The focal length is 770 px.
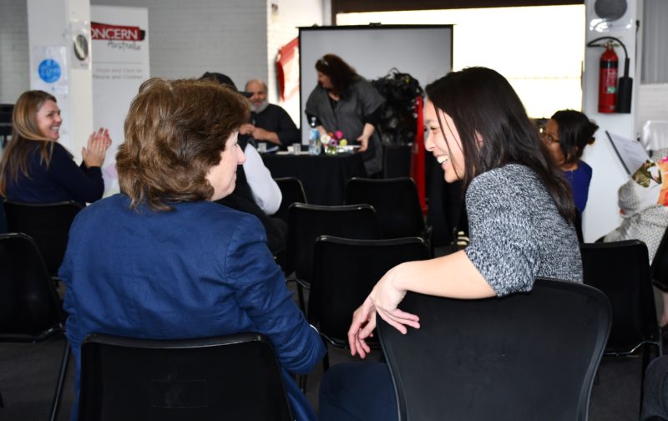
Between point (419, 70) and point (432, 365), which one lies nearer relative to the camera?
point (432, 365)

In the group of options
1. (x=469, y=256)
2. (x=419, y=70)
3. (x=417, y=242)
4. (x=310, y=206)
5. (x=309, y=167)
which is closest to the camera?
(x=469, y=256)

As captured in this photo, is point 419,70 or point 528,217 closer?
point 528,217

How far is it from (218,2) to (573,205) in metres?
7.83

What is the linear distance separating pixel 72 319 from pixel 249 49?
24.7 ft

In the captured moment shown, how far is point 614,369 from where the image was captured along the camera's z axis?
11.4 feet

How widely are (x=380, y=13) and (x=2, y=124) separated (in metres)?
5.46

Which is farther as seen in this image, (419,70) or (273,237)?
(419,70)

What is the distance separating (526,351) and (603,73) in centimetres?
505

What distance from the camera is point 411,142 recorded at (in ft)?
27.3

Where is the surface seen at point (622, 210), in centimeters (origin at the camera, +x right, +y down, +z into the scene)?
(133, 0, 356)

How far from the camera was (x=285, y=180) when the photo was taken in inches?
171

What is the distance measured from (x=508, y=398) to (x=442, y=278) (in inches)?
9.6

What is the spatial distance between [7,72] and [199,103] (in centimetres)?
982

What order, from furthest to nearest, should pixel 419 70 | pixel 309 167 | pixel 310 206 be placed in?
1. pixel 419 70
2. pixel 309 167
3. pixel 310 206

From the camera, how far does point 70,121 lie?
6.76 meters

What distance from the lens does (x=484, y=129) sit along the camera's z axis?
1.56 metres

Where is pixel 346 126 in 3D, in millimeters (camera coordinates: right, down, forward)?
(104, -717, 6582)

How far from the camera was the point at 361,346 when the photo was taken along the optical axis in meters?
1.71

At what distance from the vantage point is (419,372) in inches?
55.9

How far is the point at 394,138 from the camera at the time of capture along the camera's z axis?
8219 mm

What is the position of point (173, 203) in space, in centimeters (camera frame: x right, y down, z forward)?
(-30, -1, 146)

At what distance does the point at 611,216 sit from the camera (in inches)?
241
